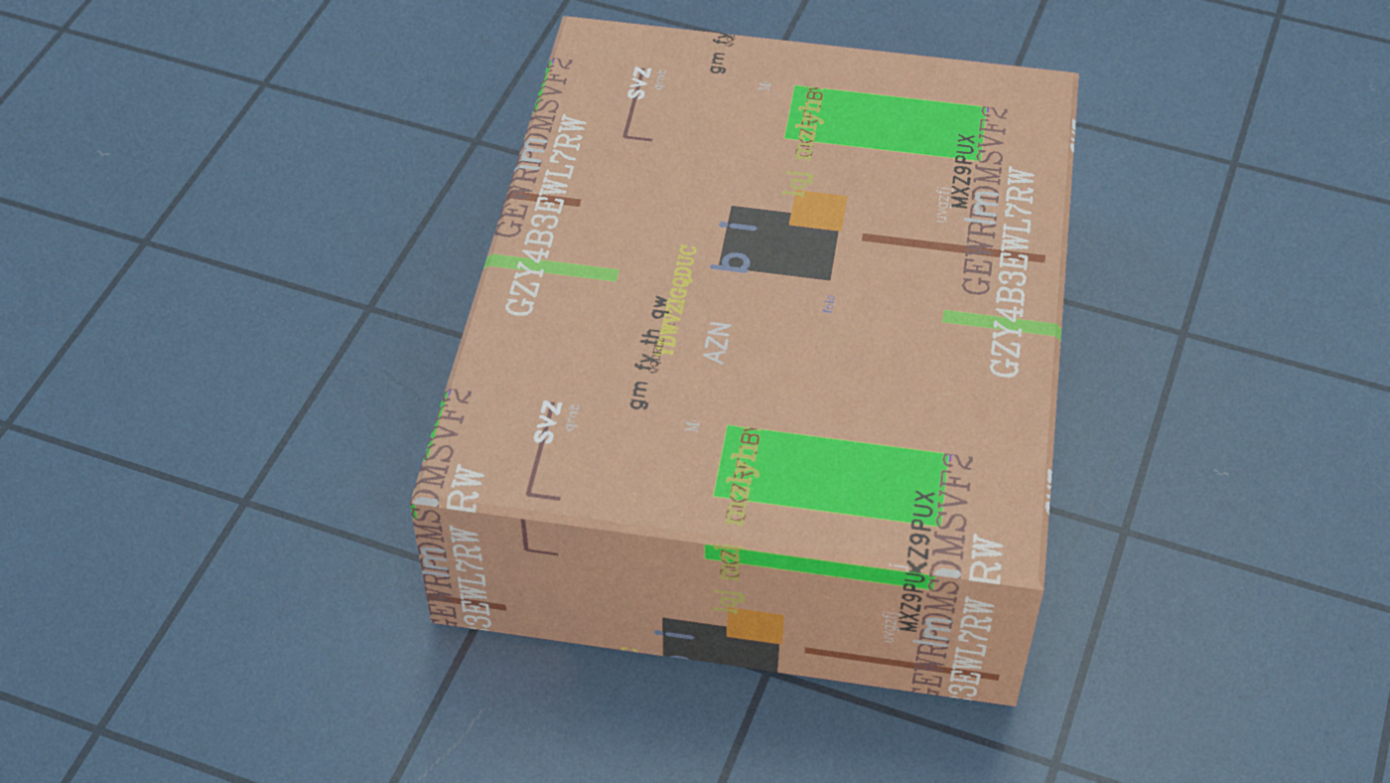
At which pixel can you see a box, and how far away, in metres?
[764, 363], 0.249 metres

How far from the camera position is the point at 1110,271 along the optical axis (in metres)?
0.30

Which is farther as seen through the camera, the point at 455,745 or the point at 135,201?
the point at 135,201

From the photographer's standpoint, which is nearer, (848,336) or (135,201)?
(848,336)

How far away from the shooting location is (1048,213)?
0.27m

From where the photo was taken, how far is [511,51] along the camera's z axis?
32.6cm

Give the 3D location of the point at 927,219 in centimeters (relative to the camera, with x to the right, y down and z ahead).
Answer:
(3.0, -2.2, 26.5)

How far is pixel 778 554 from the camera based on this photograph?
0.762 ft

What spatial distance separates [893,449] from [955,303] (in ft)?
0.08

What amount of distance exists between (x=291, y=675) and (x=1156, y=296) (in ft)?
0.44

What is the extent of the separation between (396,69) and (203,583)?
0.10 m

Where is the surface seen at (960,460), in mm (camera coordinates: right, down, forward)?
(31, 8, 240)

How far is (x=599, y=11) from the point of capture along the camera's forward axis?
33.2 cm

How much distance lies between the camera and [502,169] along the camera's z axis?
1.014 feet

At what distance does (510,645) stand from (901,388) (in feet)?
0.19

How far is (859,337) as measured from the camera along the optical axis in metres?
0.25

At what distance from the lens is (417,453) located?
274 millimetres

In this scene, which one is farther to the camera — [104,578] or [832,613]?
[104,578]
